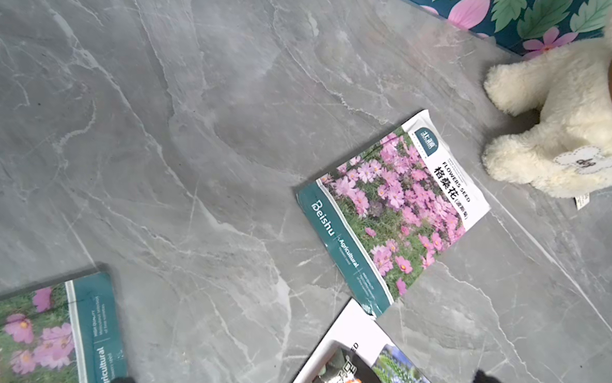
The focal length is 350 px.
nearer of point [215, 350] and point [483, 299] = point [215, 350]
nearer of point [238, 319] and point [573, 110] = point [238, 319]
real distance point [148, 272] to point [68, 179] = 7.8 centimetres
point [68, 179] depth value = 23.1 centimetres
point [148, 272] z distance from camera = 23.1 centimetres
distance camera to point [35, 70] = 24.5 centimetres
